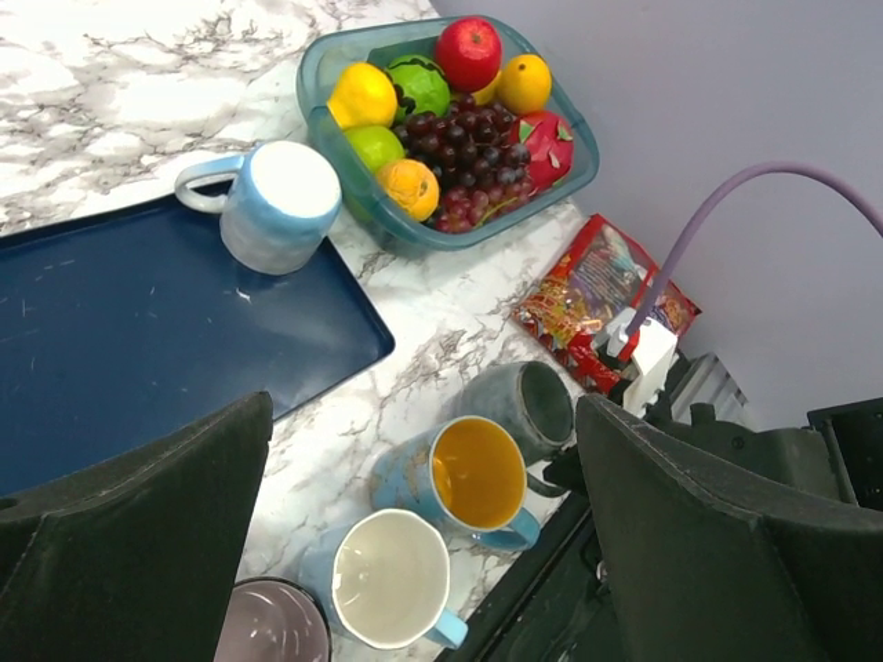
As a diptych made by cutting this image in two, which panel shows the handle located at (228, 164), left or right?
left
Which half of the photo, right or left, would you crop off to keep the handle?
right
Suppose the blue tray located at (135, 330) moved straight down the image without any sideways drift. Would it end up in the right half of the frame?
no
